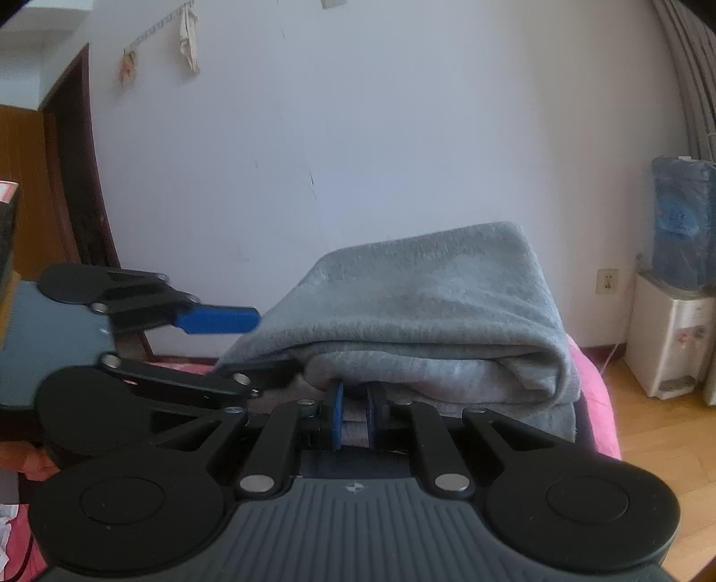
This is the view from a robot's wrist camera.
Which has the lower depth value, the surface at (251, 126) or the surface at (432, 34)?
the surface at (432, 34)
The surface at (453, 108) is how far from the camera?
786 mm
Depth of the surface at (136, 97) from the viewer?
1050 mm
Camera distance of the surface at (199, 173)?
1083 mm
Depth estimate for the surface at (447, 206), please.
901 mm
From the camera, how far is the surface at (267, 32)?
819 mm
